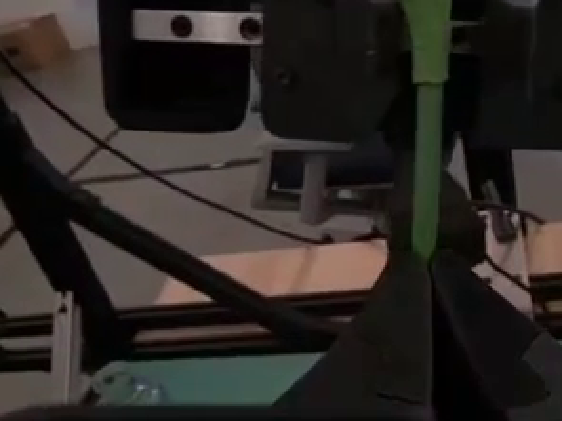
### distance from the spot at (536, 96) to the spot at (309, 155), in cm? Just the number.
131.8

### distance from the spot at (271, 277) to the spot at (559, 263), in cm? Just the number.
33.3

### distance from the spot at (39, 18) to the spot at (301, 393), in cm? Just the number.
576.9

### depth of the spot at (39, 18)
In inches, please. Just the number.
206.6

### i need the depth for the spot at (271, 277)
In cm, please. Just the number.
76.0

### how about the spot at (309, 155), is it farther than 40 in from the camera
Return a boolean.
True

